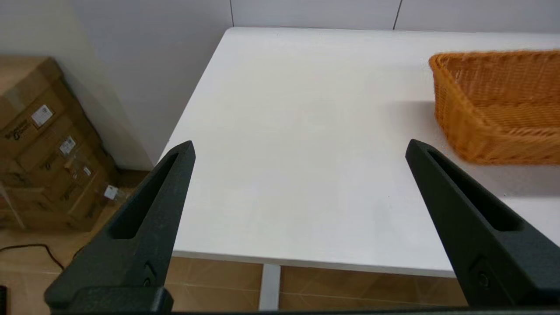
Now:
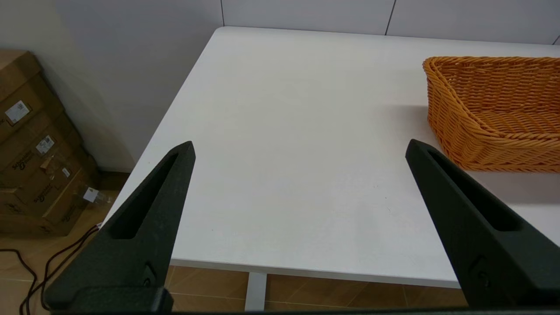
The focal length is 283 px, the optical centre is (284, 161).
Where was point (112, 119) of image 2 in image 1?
[128, 119]
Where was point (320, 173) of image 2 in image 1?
[329, 170]
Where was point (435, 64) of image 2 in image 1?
[440, 61]
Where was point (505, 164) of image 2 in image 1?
[511, 158]
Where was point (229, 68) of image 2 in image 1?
[240, 70]
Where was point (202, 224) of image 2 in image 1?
[220, 220]
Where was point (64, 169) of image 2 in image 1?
[85, 168]
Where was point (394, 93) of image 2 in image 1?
[402, 90]
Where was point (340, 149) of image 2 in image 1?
[348, 147]
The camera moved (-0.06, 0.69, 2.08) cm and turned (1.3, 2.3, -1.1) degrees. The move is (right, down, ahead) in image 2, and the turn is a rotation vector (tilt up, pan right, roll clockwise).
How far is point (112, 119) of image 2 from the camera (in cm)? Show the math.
Match in image 1: (128, 119)
Lens distortion: small
With the camera's turn undone = (128, 119) rotated by (-1.3, -2.3, 1.1) degrees = (114, 121)
Parallax in x = 114 − 112 = 2 px, too small to triangulate
Estimated depth ≈ 99.5 cm
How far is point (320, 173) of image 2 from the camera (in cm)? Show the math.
Match in image 1: (329, 170)
Lens distortion: small
With the camera's turn undone = (329, 170) rotated by (-1.3, -2.3, 1.1) degrees = (317, 177)
Parallax in y = 177 − 173 = 4 px, too small to triangulate
Estimated depth ≈ 37.7 cm
